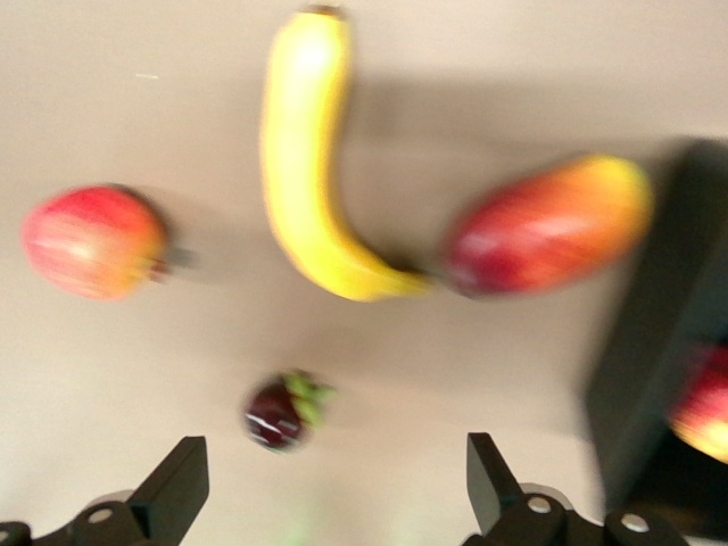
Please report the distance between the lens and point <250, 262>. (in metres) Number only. 0.342
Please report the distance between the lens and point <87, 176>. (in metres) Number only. 0.322
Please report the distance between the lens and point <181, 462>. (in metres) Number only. 0.129
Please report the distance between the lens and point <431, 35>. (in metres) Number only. 0.246
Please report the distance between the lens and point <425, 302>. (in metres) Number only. 0.337
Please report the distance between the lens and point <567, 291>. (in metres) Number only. 0.315
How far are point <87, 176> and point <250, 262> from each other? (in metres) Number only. 0.134
